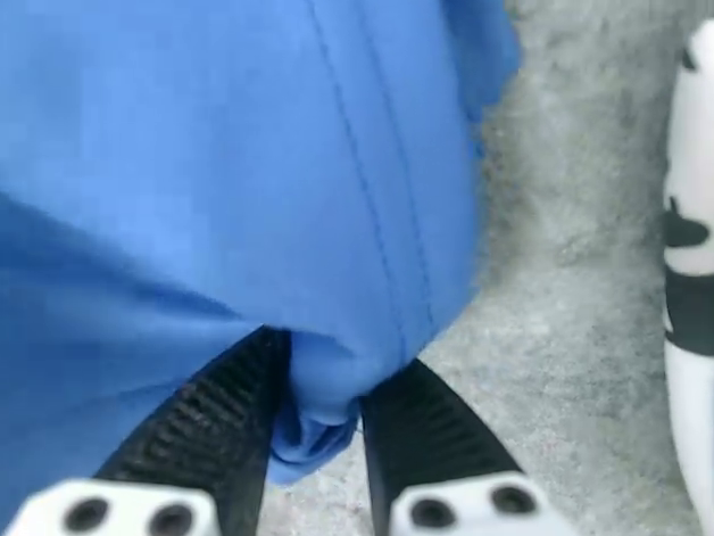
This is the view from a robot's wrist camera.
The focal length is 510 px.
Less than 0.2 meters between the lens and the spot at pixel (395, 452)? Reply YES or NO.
YES
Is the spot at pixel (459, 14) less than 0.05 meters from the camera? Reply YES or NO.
NO
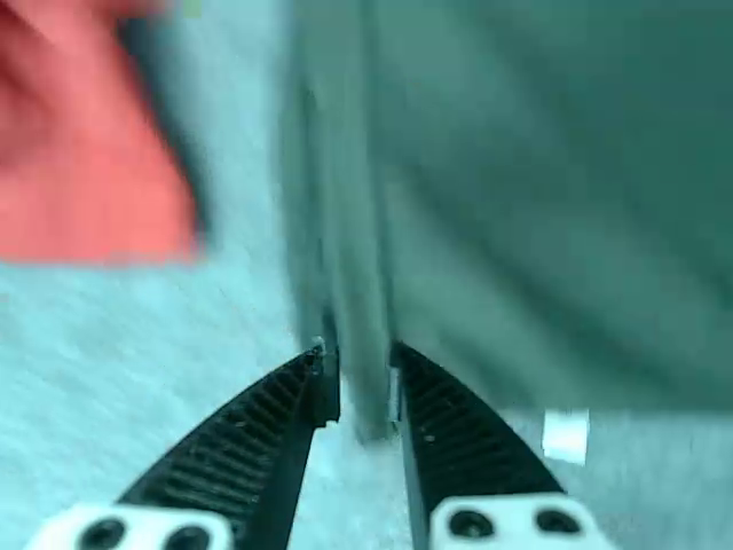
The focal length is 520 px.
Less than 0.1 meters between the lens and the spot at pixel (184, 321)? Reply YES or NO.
NO
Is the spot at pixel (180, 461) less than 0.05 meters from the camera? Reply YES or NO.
NO
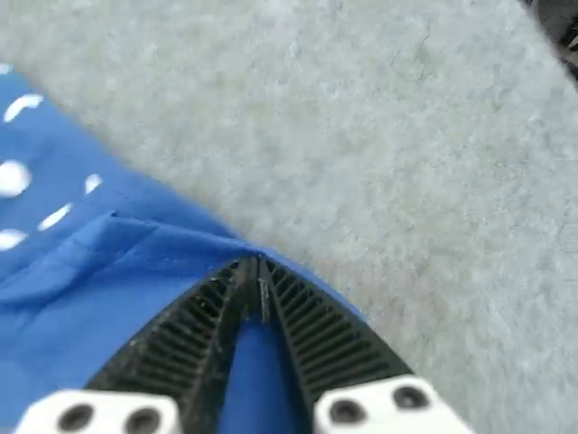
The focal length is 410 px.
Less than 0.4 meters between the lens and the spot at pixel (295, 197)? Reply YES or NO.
YES
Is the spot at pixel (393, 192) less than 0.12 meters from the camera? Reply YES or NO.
NO
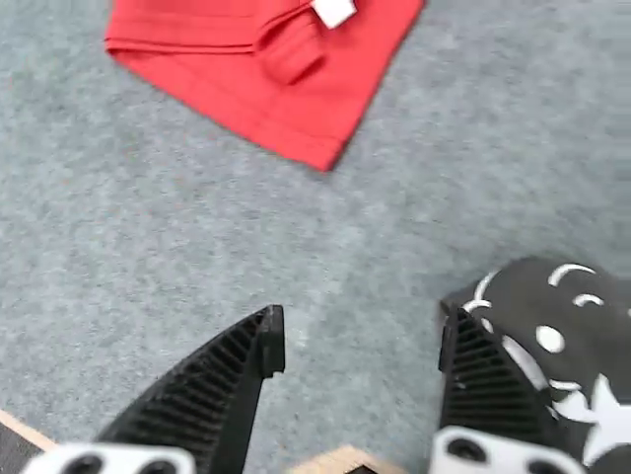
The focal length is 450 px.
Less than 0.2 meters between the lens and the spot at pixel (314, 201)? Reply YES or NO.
NO
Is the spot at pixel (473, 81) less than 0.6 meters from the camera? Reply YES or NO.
YES
